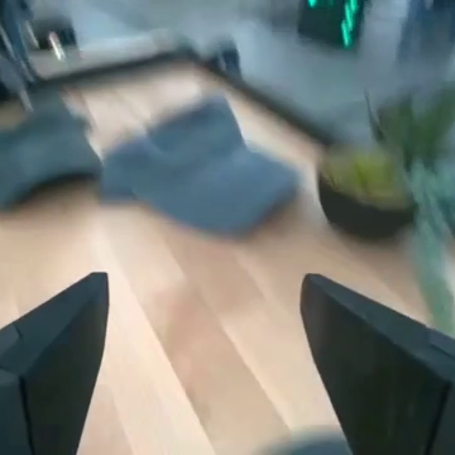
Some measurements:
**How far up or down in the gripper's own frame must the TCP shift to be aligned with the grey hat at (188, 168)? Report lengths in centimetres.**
The up/down move of the end effector in its own frame that lines it up with the grey hat at (188, 168) is 3.4 centimetres down.

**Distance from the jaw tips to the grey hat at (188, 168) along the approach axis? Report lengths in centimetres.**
The approach depth from the fingertips to the grey hat at (188, 168) is about 31.8 centimetres.

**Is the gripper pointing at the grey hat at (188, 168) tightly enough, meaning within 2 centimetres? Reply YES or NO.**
NO

